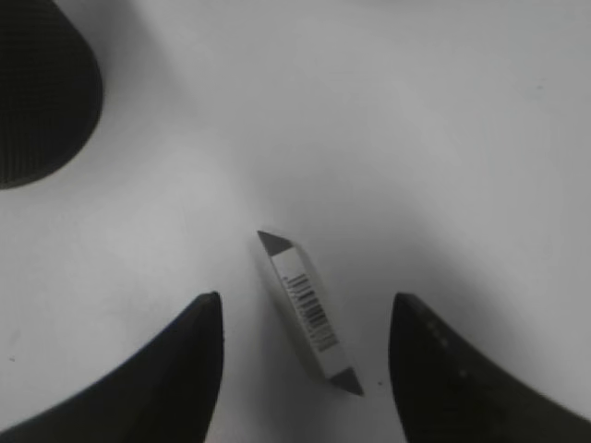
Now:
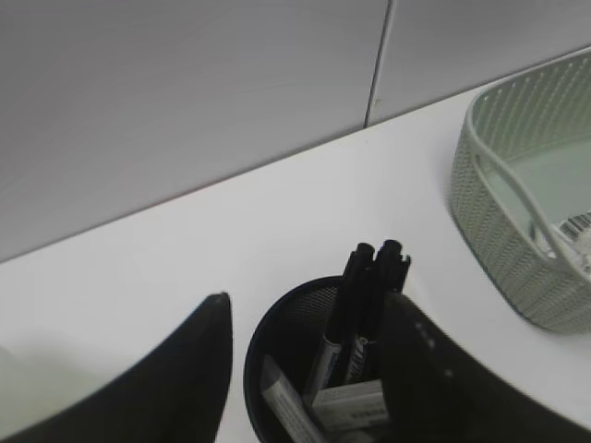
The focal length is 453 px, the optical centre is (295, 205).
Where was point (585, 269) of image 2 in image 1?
out of view
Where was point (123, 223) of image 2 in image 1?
out of view
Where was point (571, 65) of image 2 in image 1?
out of view
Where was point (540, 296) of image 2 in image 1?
out of view
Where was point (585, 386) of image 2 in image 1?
[367, 27]
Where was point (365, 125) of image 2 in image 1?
out of view
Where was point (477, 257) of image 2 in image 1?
out of view
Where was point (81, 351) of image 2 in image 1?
out of view
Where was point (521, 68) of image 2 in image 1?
out of view
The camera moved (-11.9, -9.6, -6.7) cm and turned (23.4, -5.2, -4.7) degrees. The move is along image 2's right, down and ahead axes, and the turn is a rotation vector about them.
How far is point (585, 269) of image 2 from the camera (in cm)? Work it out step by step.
Same point in image 1: out of view, so can't triangulate
Estimated depth ≈ 27.7 cm
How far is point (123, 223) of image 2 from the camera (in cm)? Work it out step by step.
Same point in image 1: out of view, so can't triangulate
Estimated depth ≈ 32.9 cm
